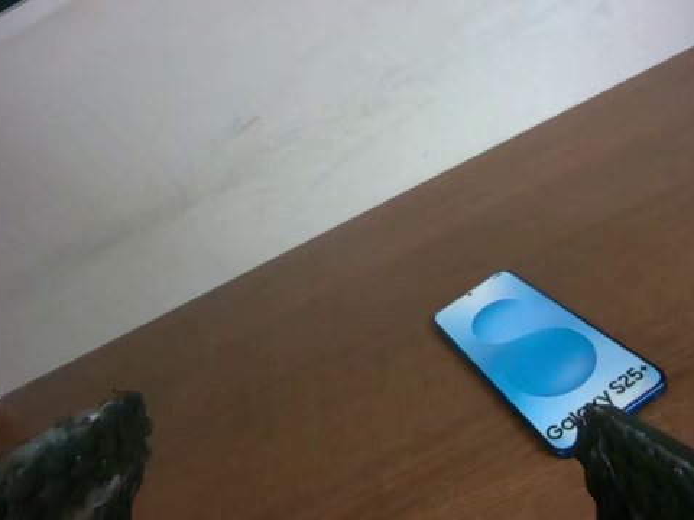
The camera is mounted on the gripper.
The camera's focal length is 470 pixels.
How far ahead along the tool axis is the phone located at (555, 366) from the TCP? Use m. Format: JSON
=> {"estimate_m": 0.161}
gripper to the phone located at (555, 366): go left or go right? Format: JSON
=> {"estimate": "right"}
